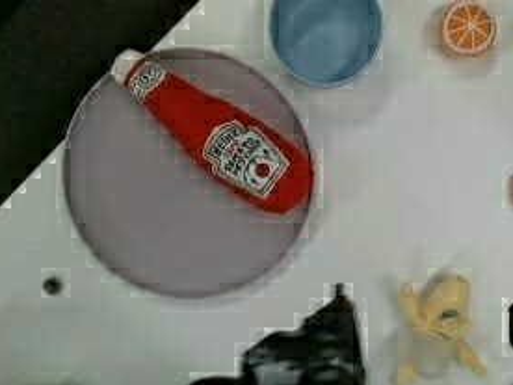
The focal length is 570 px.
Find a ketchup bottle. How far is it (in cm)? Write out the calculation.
Pixel: (240, 151)
Endpoints: (192, 155), (230, 102)
Size in the image = √((230 − 192)² + (155 − 102)²) = 65 px
True size ≈ 6.3 cm
Distance = focal length × true size / size in the image = 570 × 6.3 / 65 = 55.2 cm
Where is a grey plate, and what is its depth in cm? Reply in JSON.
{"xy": [171, 231], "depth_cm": 58.8}
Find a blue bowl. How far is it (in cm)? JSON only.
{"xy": [326, 32], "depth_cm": 58.9}
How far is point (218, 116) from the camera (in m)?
0.549
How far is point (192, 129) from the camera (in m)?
0.549
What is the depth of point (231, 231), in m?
0.595
